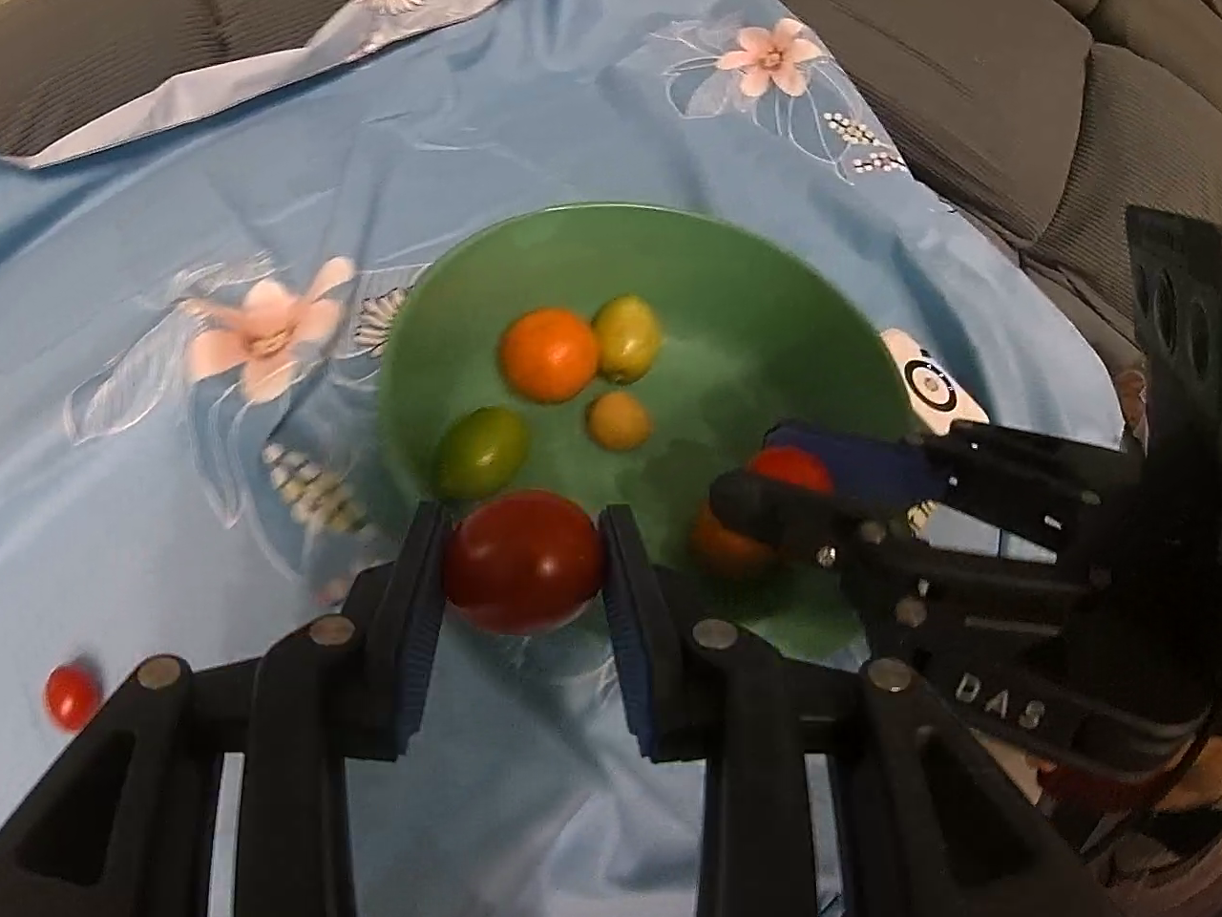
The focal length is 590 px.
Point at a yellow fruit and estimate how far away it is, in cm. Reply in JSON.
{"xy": [627, 330], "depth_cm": 27.9}
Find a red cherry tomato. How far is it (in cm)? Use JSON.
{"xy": [76, 695], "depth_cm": 15.7}
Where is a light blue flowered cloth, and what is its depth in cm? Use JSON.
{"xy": [71, 411], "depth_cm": 22.7}
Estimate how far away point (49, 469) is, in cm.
21.7
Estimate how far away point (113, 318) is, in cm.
29.9
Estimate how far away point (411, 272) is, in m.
0.338
